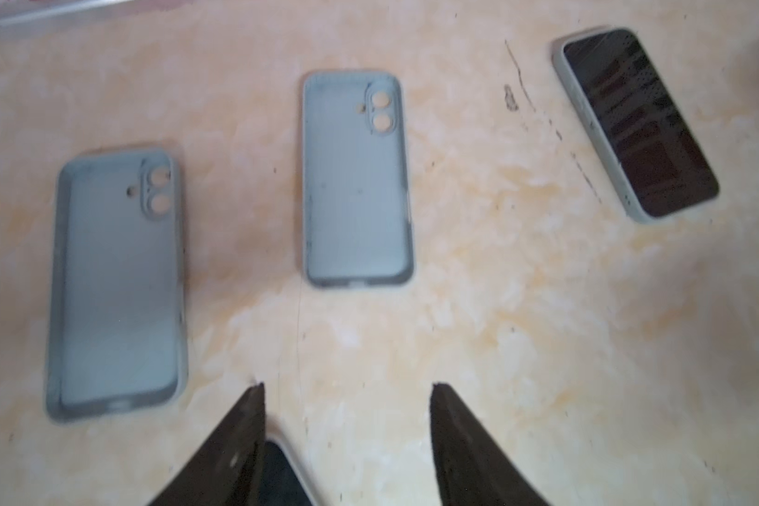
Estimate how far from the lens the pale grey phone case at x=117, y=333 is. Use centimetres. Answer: Depth: 18.9 cm.
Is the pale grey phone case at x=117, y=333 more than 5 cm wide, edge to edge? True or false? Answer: True
